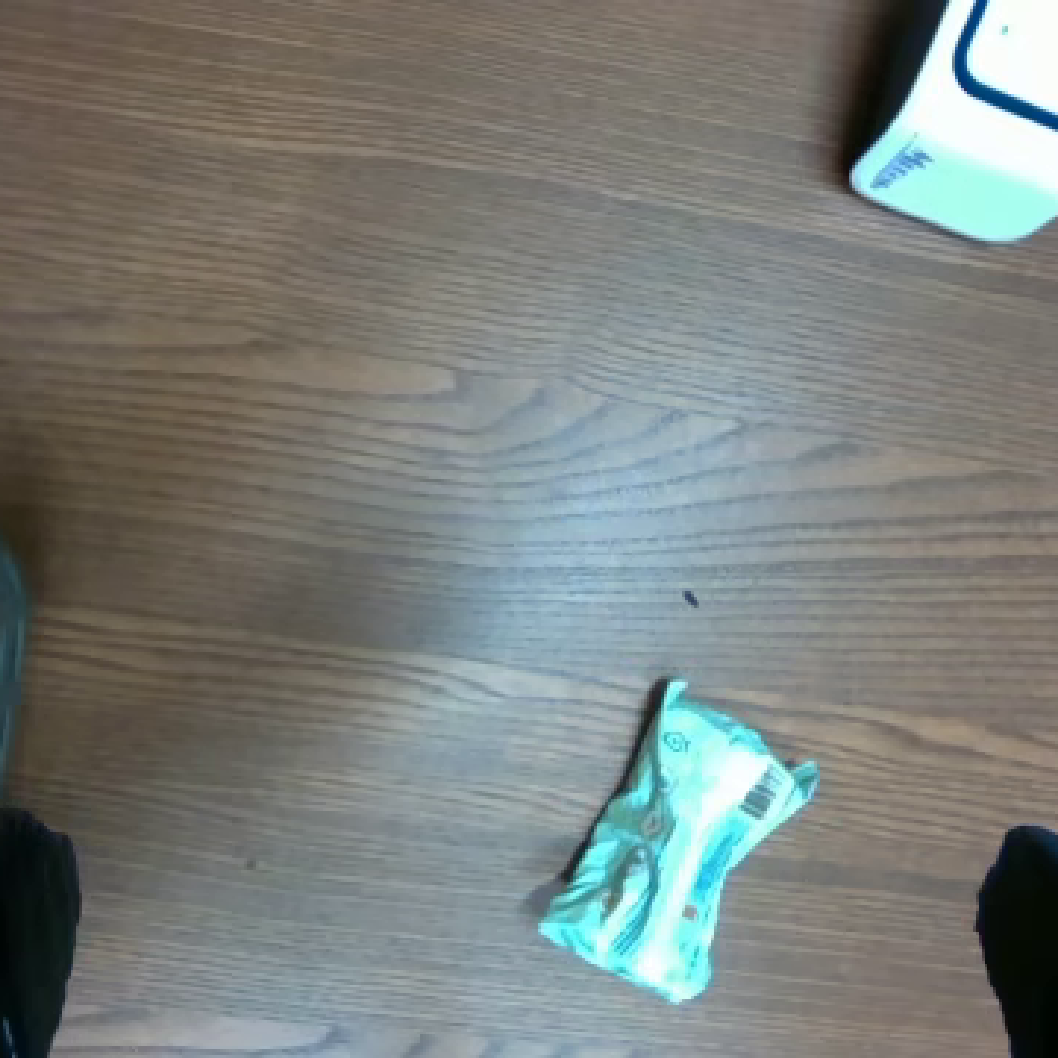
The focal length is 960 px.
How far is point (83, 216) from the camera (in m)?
0.392
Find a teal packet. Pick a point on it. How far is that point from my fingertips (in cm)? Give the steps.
Where the fingertips would meet: pixel (512, 870), depth ≈ 9.5 cm
Teal packet: pixel (712, 792), depth ≈ 39.6 cm
Ahead = object depth − fingertip depth = 39.6 − 9.5 = 30.1 cm
Right of the fingertips ≈ 8.0 cm
Down from the fingertips ≈ 7.4 cm
Total distance = √(ahead² + right² + down²) = √(30.1² + 8.0² + 7.4²) = 32.0 cm
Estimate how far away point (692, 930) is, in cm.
38.8
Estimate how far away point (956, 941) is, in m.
0.440
